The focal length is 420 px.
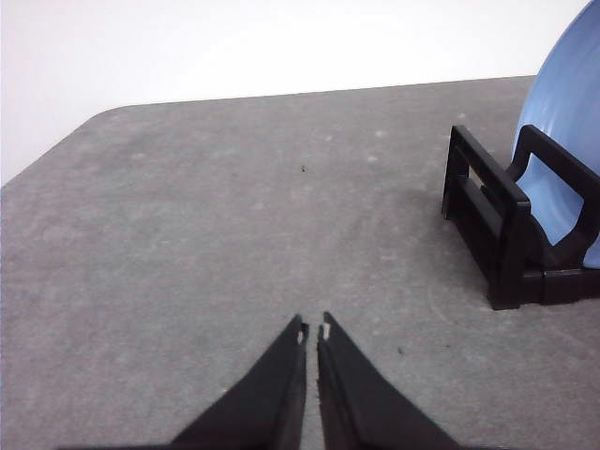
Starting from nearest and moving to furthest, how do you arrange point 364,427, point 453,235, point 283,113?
1. point 364,427
2. point 453,235
3. point 283,113

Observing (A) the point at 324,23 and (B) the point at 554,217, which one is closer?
(B) the point at 554,217

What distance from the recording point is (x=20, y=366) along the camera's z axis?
0.884ft

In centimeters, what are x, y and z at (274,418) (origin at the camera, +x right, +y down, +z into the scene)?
(-0.7, 3.4, 7.4)

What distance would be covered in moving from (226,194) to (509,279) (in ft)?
0.909

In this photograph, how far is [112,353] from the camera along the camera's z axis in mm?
272

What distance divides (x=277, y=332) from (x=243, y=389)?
195mm

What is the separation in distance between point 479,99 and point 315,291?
43.5 cm

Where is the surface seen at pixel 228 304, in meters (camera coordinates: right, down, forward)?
(-0.059, 0.056, 0.300)

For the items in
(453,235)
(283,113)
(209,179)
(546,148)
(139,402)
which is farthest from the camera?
(283,113)

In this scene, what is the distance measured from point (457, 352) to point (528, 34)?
0.590 m

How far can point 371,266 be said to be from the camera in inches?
12.61

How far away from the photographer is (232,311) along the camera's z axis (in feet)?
0.964

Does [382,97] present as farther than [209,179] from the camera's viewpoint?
Yes

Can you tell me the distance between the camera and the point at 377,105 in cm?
62.1

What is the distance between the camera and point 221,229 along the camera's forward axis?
1.250 ft

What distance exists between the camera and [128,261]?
352mm

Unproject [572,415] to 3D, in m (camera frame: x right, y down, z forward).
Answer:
(0.129, 0.095, 0.211)

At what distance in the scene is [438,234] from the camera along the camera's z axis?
0.347m

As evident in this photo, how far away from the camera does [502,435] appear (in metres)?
0.206

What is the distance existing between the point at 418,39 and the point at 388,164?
0.999ft

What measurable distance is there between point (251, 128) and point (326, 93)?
0.557 feet

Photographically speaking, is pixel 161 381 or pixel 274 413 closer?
pixel 274 413
